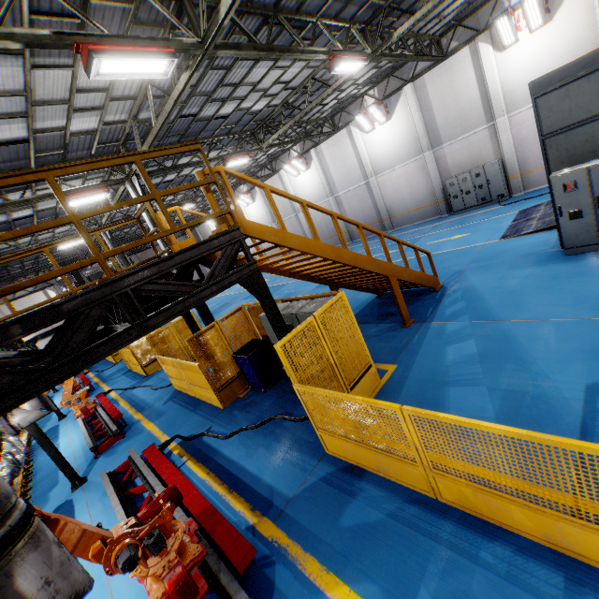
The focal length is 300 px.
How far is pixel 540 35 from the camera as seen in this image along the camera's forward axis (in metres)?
13.4

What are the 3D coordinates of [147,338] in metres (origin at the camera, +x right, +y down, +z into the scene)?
(-5.54, 1.41, 10.91)

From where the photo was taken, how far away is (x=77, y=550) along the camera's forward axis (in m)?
3.60

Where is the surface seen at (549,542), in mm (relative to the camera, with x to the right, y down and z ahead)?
(2509, 2434, 3002)

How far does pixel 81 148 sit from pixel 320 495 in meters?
13.3

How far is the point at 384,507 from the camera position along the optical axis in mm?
4059

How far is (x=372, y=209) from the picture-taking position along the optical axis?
2273 cm

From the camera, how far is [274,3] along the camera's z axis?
801cm

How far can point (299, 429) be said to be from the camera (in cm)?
626

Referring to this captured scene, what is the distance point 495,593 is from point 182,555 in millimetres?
3742

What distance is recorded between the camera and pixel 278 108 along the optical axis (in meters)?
15.0

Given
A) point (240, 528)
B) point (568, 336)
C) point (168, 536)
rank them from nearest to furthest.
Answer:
point (168, 536), point (240, 528), point (568, 336)

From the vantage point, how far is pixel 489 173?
16.4 metres

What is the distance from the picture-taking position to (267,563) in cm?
403

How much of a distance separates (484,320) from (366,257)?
312 cm

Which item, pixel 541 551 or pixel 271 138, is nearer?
pixel 541 551

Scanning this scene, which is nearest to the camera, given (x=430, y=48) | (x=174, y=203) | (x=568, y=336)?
(x=568, y=336)

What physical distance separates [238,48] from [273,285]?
624 inches

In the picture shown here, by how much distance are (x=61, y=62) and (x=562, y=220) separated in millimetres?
12848

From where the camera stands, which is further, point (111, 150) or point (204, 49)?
point (111, 150)

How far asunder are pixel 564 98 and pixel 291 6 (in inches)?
298

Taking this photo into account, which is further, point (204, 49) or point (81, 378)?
point (81, 378)

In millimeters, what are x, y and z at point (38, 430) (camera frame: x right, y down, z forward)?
(-6470, 3241, 7434)
